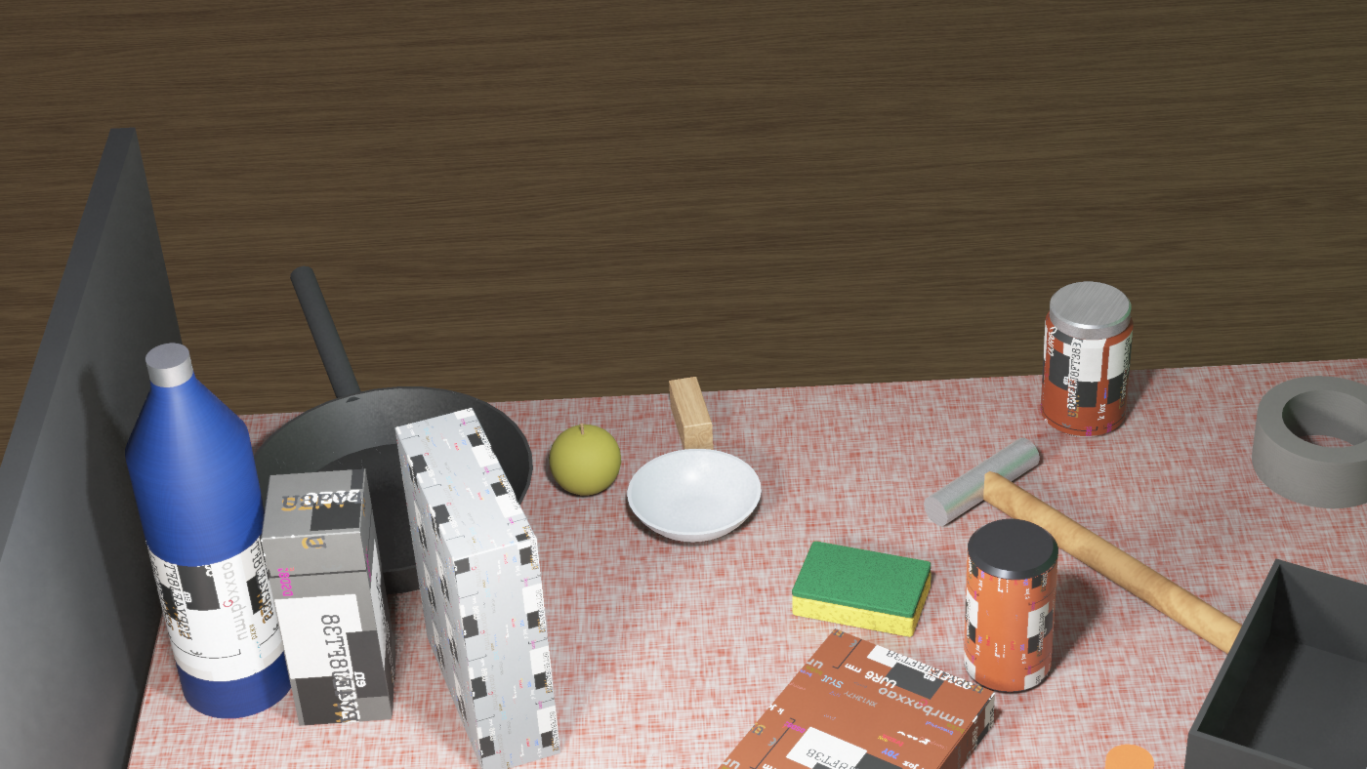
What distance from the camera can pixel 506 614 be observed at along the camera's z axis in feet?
5.414

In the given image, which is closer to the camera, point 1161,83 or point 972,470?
point 972,470

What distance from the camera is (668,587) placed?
1.887m

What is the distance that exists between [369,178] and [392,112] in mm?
205

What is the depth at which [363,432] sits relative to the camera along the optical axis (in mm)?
2038

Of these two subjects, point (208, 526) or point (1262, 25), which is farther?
point (1262, 25)

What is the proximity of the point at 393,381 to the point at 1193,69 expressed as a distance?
1503 millimetres

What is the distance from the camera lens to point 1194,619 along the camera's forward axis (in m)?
1.802

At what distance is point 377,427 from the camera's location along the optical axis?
204.0 centimetres

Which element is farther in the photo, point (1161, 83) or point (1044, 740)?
point (1161, 83)

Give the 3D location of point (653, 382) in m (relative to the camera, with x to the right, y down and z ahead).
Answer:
(-0.043, -0.003, 3.377)

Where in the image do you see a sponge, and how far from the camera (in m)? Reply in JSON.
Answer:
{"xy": [861, 588], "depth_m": 1.836}

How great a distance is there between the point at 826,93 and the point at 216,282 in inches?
42.44

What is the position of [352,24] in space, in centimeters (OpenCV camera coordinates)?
(-59.5, -64.8, 425.9)

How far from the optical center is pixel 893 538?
1.922 metres

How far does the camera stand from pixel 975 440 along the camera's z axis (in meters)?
2.016

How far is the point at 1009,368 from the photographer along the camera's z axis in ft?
11.034

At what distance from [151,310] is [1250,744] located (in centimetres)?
93.8
